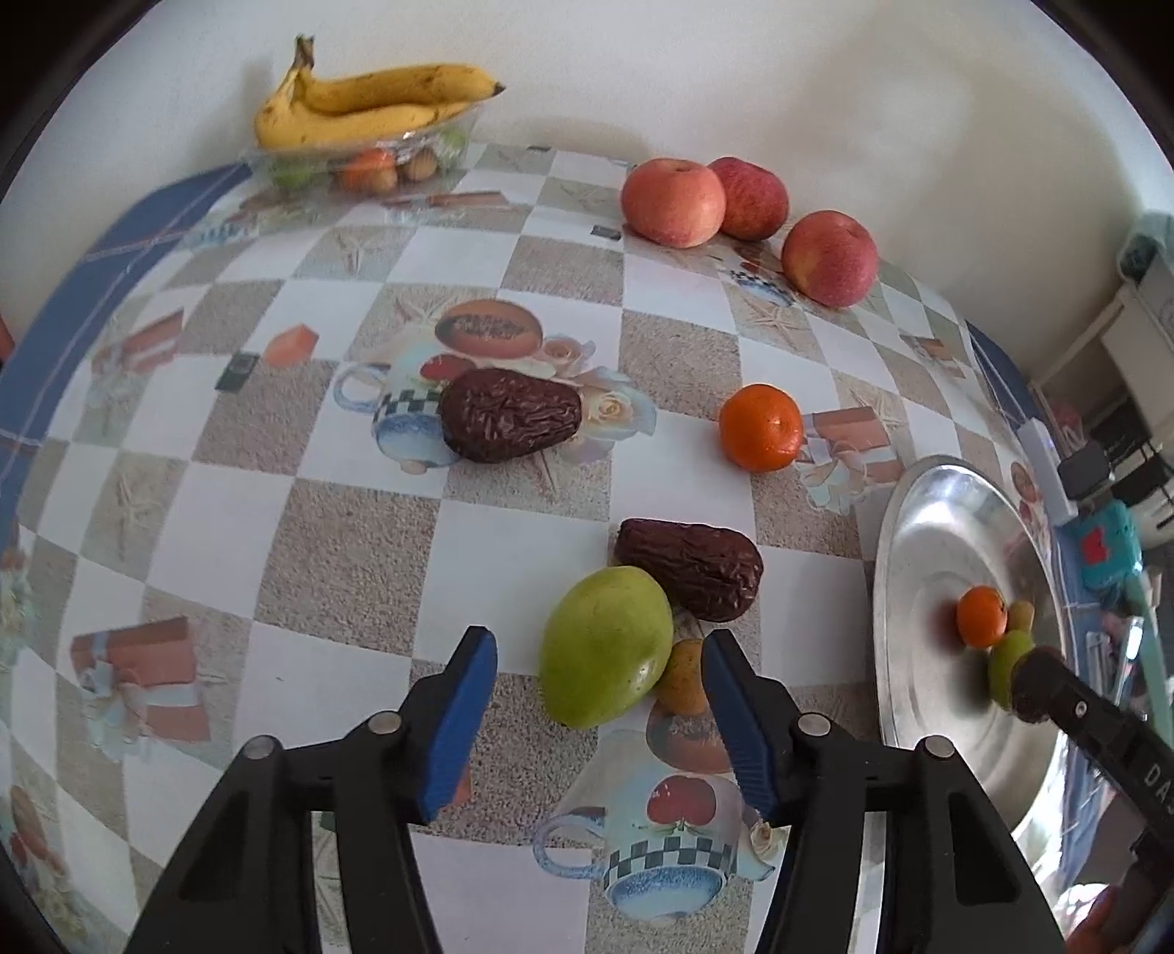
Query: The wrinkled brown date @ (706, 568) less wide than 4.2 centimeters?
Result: yes
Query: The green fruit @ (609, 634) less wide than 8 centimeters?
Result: yes
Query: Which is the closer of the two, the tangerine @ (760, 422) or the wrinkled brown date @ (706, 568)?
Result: The closer one is the wrinkled brown date.
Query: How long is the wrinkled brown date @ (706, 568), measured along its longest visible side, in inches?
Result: I'd guess 2.1 inches.
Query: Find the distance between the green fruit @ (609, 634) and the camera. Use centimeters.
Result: The depth is 12.4 centimeters.
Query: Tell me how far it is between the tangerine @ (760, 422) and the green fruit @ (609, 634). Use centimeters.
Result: Best guess: 11.0 centimeters.
